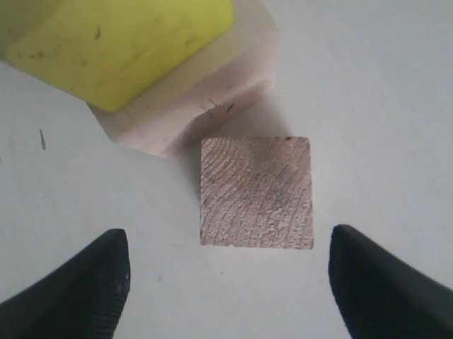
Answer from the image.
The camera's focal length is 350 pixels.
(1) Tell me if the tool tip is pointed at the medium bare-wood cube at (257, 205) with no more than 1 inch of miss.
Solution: yes
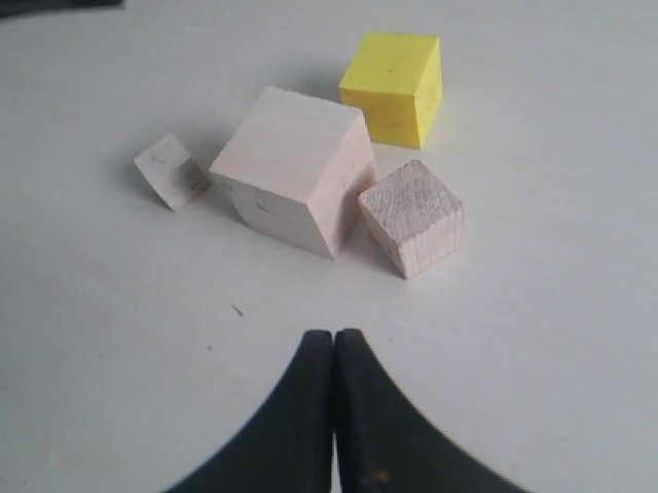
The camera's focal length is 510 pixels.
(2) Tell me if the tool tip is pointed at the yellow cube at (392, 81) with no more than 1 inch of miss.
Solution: no
